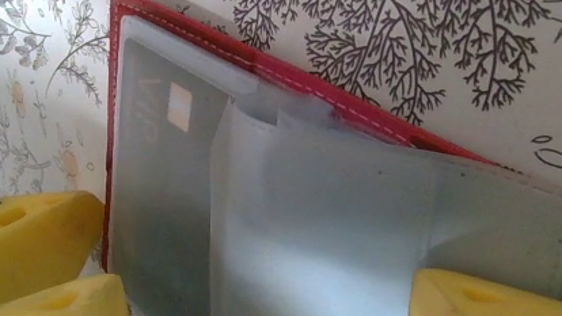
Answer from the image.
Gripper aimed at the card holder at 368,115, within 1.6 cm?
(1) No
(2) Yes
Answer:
(1)
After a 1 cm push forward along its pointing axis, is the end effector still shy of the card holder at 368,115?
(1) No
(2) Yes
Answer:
(2)
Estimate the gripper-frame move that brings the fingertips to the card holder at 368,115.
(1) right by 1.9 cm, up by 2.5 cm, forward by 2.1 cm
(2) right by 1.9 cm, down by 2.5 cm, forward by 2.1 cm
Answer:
(1)
